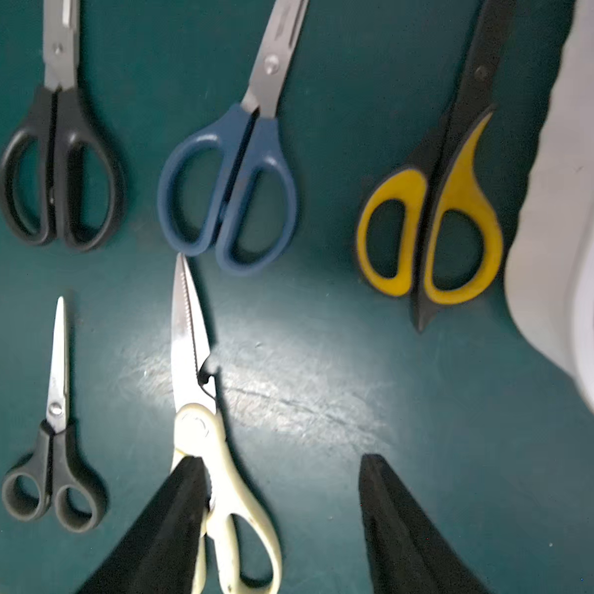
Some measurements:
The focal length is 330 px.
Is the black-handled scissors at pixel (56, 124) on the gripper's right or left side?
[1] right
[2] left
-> [2] left
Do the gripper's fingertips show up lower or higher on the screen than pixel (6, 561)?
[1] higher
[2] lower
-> [1] higher
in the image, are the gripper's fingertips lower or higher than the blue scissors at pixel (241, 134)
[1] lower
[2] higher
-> [1] lower
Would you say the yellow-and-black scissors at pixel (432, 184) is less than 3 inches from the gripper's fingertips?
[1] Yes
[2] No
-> [2] No
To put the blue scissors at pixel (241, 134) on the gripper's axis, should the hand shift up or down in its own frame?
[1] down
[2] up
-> [2] up
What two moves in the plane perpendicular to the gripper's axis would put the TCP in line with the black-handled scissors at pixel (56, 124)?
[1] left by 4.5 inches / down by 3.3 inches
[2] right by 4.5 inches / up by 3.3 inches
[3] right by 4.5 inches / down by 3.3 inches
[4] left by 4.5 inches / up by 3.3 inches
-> [4] left by 4.5 inches / up by 3.3 inches
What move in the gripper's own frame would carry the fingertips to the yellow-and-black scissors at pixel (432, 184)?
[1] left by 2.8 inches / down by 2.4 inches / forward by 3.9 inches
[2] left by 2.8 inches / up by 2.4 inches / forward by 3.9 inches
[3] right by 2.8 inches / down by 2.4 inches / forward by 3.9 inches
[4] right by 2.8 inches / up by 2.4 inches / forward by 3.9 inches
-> [4] right by 2.8 inches / up by 2.4 inches / forward by 3.9 inches
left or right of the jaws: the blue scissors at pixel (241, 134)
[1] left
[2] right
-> [1] left
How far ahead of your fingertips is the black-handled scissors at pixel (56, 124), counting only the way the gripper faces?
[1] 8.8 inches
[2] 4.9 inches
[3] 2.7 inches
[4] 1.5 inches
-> [2] 4.9 inches
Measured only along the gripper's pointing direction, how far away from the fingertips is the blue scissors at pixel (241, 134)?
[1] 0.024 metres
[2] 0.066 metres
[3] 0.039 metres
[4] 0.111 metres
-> [4] 0.111 metres
